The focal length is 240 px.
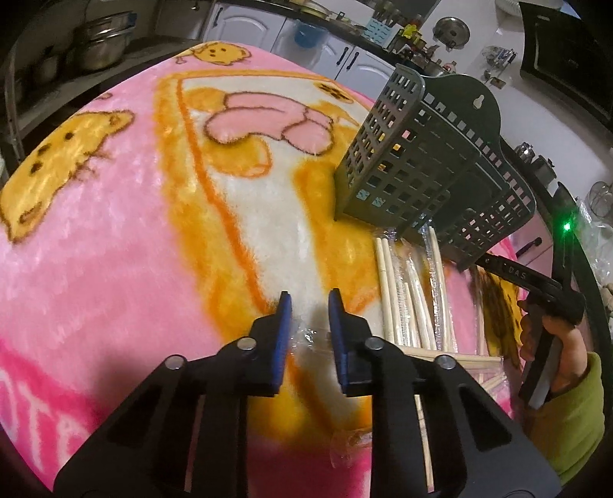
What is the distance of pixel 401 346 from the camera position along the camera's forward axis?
129 mm

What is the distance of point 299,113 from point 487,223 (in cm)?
25.0

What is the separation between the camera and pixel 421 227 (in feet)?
0.609

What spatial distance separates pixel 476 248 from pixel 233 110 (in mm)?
294

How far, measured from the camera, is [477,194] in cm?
14.9

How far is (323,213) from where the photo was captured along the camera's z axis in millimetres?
177

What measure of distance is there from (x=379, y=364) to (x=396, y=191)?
0.425 ft

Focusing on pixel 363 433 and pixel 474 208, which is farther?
pixel 474 208

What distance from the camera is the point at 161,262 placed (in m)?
0.105

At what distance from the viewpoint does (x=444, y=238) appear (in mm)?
193

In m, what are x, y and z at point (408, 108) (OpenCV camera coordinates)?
(0.059, -0.079, 0.111)

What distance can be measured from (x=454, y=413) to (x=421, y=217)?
165 millimetres

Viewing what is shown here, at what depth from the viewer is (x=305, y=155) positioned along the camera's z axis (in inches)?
8.40

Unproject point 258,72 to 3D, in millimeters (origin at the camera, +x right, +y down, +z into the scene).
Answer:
(-82, -294, 323)

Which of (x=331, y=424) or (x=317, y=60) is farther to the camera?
(x=317, y=60)

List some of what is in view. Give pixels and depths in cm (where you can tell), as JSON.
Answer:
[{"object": "chopstick pack", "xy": [453, 354]}, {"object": "pink blanket", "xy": [115, 244], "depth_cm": 9.7}, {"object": "dark green basket", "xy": [420, 167], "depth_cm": 14.2}]

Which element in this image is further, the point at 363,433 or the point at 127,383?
the point at 363,433

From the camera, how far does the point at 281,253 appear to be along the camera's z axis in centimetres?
14.1
